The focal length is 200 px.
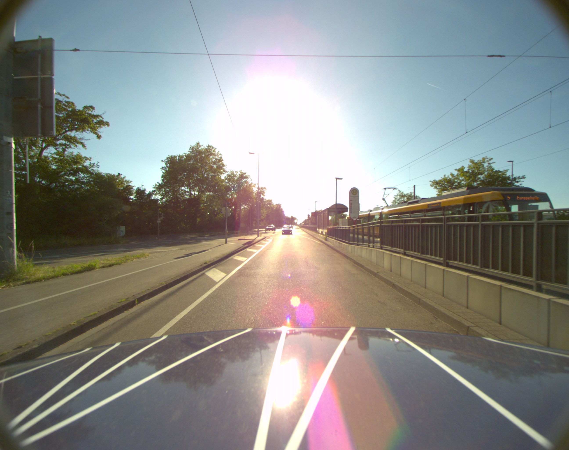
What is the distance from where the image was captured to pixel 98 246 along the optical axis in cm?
1642

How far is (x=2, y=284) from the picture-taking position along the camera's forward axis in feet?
16.2

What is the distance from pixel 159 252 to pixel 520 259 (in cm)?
1510

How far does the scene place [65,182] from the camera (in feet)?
48.8

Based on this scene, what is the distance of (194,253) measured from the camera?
11.9 m

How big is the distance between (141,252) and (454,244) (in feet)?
50.8

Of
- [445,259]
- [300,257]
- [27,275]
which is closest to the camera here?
[445,259]

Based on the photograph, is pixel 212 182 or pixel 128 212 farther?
pixel 212 182

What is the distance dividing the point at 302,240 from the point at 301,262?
11.5 meters

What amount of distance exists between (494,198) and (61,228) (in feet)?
96.3

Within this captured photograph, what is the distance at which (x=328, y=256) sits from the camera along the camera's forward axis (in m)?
10.3

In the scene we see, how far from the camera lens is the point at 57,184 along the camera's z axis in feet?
47.8

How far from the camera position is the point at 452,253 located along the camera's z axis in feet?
11.6

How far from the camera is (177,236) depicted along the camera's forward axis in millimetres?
27112

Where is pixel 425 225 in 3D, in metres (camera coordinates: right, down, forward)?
(2.99, -0.03, 4.28)

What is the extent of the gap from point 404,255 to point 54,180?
73.3 ft

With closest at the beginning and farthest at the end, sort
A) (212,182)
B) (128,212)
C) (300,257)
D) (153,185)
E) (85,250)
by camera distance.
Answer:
(300,257)
(85,250)
(128,212)
(212,182)
(153,185)

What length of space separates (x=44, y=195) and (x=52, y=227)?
2827 millimetres

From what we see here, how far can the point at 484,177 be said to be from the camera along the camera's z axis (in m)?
32.4

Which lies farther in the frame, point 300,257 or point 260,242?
point 260,242

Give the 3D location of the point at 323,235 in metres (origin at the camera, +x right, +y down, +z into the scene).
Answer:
(3.88, 0.83, 20.55)

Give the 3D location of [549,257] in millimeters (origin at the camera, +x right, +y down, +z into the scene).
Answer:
(2930, 340, 2221)

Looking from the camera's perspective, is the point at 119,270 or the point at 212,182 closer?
the point at 119,270
